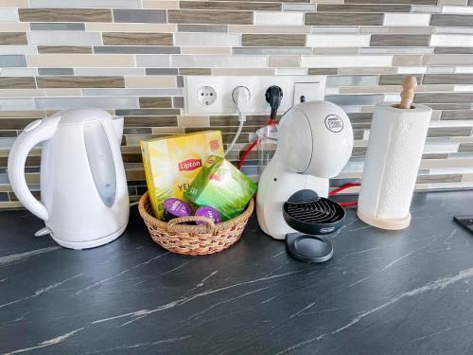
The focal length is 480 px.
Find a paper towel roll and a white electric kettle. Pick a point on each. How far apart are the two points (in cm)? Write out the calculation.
Paper towel roll: pixel (393, 165), depth ≈ 90.3 cm
White electric kettle: pixel (75, 177), depth ≈ 81.9 cm
Offset in the image plane ≈ 56.5 cm
Depth offset = 90.3 - 81.9 = 8.4 cm
Total distance = √(offset in the image plane² + depth offset²) = √(56.5² + 8.4²) = 57.1 cm
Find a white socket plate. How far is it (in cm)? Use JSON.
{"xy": [254, 92], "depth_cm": 97.8}
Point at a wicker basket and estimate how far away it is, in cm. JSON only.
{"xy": [194, 233], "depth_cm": 82.1}
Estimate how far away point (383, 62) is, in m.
1.00
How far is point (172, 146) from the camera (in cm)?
90.2
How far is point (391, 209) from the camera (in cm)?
94.3
